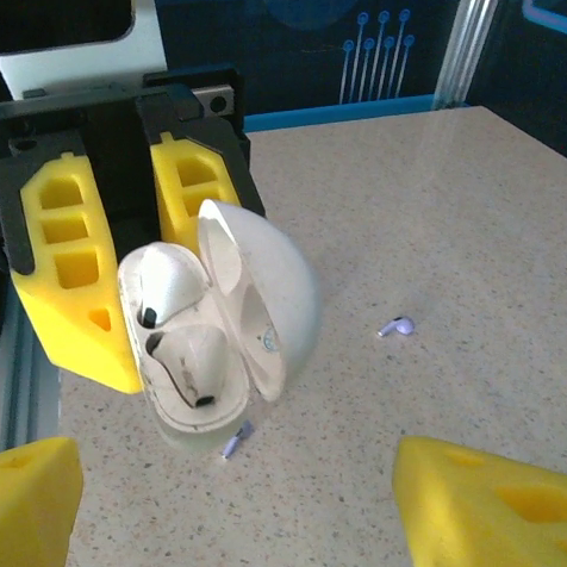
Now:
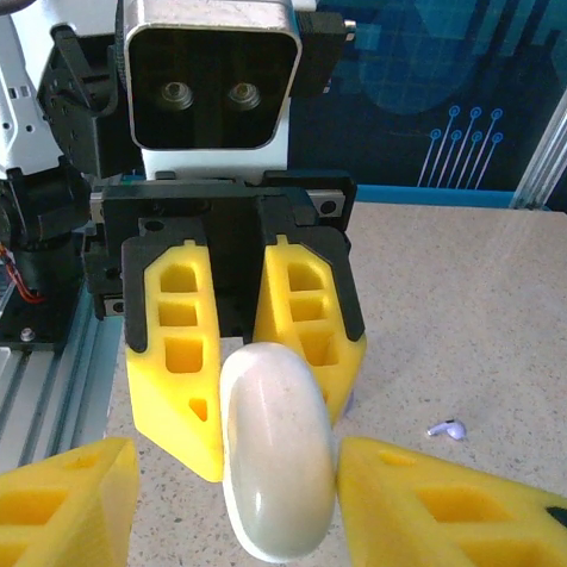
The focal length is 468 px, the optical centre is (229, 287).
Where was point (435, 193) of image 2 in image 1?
[357, 108]
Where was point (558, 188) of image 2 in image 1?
[474, 83]
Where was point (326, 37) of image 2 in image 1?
moved
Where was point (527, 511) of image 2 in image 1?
on the gripper
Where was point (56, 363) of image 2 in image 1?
out of view
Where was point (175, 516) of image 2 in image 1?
[144, 462]
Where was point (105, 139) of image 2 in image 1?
out of view
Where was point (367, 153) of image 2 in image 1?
[284, 76]
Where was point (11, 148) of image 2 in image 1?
out of view
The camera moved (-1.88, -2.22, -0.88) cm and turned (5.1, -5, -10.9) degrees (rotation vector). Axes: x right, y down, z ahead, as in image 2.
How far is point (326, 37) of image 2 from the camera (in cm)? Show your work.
Same point in image 1: it moved, so can't triangulate
Depth ≈ 12.3 cm
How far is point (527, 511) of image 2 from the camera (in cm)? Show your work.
Same point in image 1: it moves with the camera, so can't triangulate
Depth ≈ 6.1 cm
